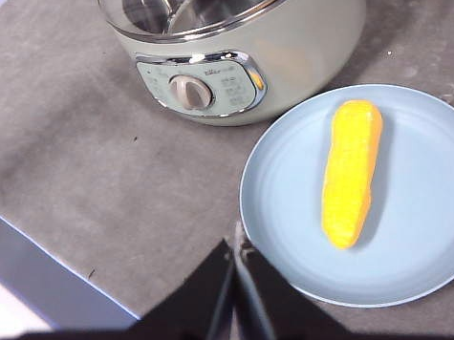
(1) Exceeds 1.8 centimetres in width: the yellow corn?
[A] Yes [B] No
Solution: A
(2) Give me the range from the camera to the yellow corn.
[A] 17.7 centimetres [B] 35.7 centimetres
Solution: B
